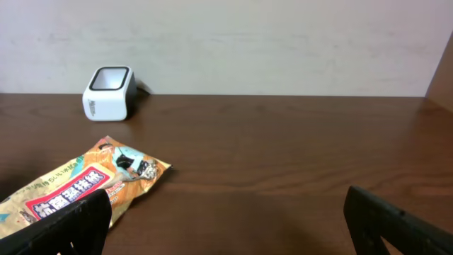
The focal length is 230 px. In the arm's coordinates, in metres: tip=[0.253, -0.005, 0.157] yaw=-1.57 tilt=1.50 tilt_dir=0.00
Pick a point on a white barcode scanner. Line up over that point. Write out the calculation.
White barcode scanner: at (108, 92)
Where the gripper would land: below the picture
Error right in the picture: about -0.236 m
Error up in the picture: about 0.364 m
Picture right, in the arm's axes = (cos(yaw), sin(yaw)) = (cos(-1.57), sin(-1.57)) = (0.001, -1.000)
Picture up, in the arm's axes = (-sin(yaw), cos(yaw)) = (1.000, 0.001)
Move = error right * picture right + error up * picture up = -0.236 * (0.001, -1.000) + 0.364 * (1.000, 0.001) = (0.364, 0.236) m
Goal = tip + move = (0.253, -0.005) + (0.364, 0.236) = (0.617, 0.231) m
Distance to move = sqrt(0.364^2 + 0.236^2) = 0.434 m
Lined up before moving (within 0.02 m)? 0.434 >= 0.02, so no
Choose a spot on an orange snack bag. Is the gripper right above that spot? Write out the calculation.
Orange snack bag: at (78, 188)
Where the gripper would land: below the picture
Error right in the picture: about -0.180 m
Error up in the picture: about 0.138 m
Picture right, in the arm's axes = (cos(yaw), sin(yaw)) = (cos(-1.57), sin(-1.57)) = (0.001, -1.000)
Picture up, in the arm's axes = (-sin(yaw), cos(yaw)) = (1.000, 0.001)
Move = error right * picture right + error up * picture up = -0.180 * (0.001, -1.000) + 0.138 * (1.000, 0.001) = (0.138, 0.180) m
Goal = tip + move = (0.253, -0.005) + (0.138, 0.180) = (0.391, 0.175) m
Distance to move = sqrt(0.138^2 + 0.180^2) = 0.227 m
Lined up (within 0.02 m)? 0.227 >= 0.02, so no
